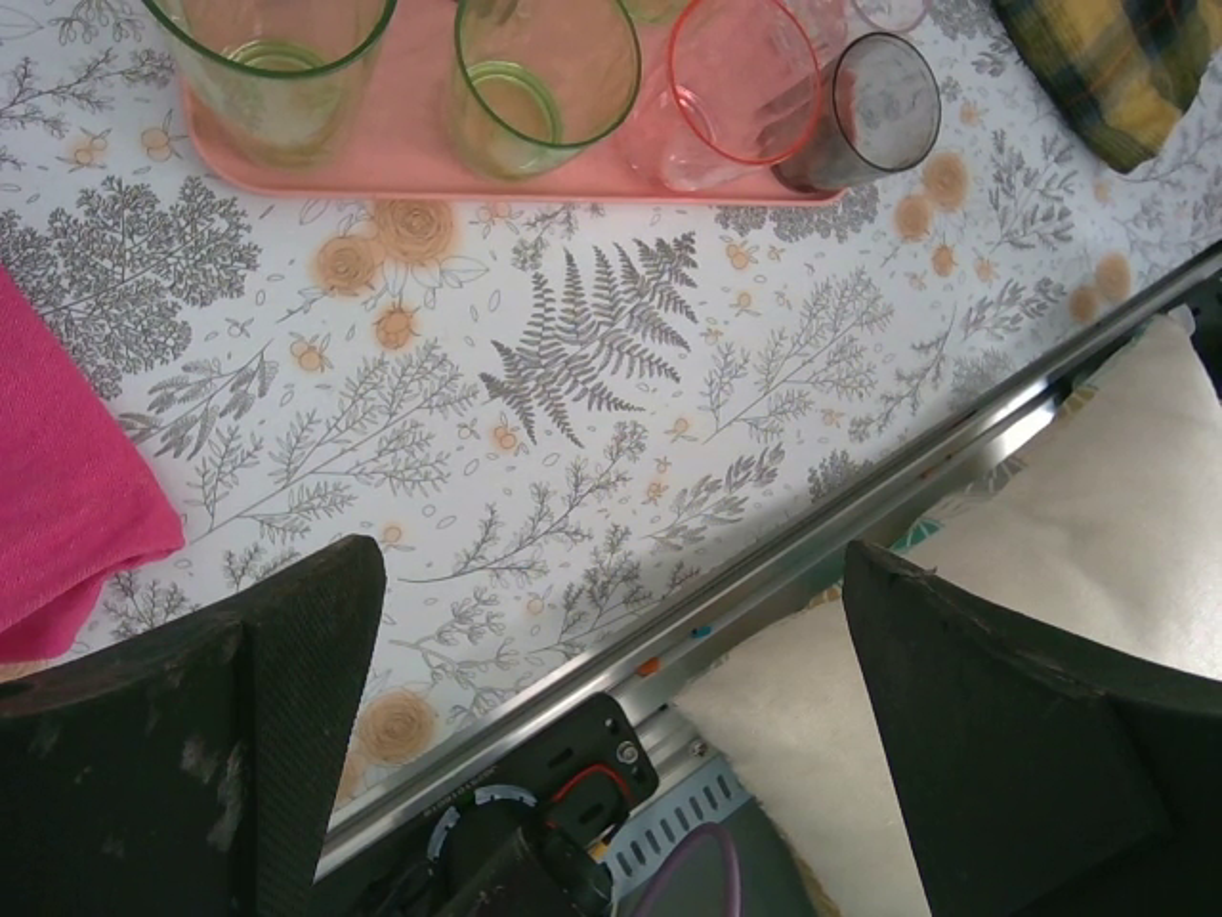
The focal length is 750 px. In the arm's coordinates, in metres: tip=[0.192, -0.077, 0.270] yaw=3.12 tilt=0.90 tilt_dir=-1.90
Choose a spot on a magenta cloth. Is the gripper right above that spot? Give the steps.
Magenta cloth: at (86, 514)
Spot straight below the gripper: (438, 484)
Offset right in the image ≈ -0.155 m
Offset up in the image ≈ -0.008 m
Image right, in the arm's axes = (cos(yaw), sin(yaw)) = (cos(3.12), sin(3.12)) = (-1.000, 0.022)
Image up, in the arm's axes = (-sin(yaw), cos(yaw)) = (-0.022, -1.000)
Move = offset right · image right + offset up · image up = -0.155 · (-1.000, 0.022) + (-0.008) · (-0.022, -1.000) = (0.155, 0.005) m
Goal = tip + move = (0.192, -0.077) + (0.155, 0.005) = (0.347, -0.072) m
Length of the move = √(0.155² + 0.005²) = 0.155 m
Lined up (within 0.02 m)? 0.155 ≥ 0.02, so no
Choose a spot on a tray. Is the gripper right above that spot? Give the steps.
Tray: at (396, 153)
Spot straight below the gripper: (438, 484)
Offset right in the image ≈ -0.023 m
Offset up in the image ≈ 0.171 m
Image right, in the arm's axes = (cos(yaw), sin(yaw)) = (cos(3.12), sin(3.12)) = (-1.000, 0.022)
Image up, in the arm's axes = (-sin(yaw), cos(yaw)) = (-0.022, -1.000)
Move = offset right · image right + offset up · image up = -0.023 · (-1.000, 0.022) + 0.171 · (-0.022, -1.000) = (0.019, -0.172) m
Goal = tip + move = (0.192, -0.077) + (0.019, -0.172) = (0.211, -0.249) m
Length of the move = √(0.019² + (-0.172)²) = 0.173 m
Lined up (within 0.02 m)? 0.173 ≥ 0.02, so no
